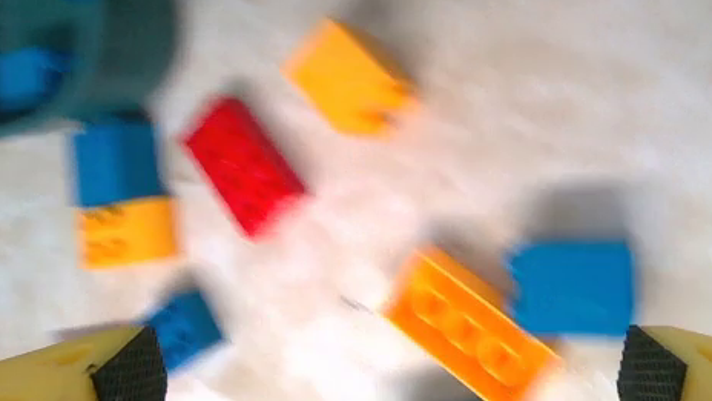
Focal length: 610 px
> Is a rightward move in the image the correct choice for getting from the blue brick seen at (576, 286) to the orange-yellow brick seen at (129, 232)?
no
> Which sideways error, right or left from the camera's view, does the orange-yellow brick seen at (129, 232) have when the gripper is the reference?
left
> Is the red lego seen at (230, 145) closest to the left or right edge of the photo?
left
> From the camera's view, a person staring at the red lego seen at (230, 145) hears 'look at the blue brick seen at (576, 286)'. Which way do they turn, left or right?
right
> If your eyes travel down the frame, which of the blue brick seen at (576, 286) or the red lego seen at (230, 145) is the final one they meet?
the blue brick
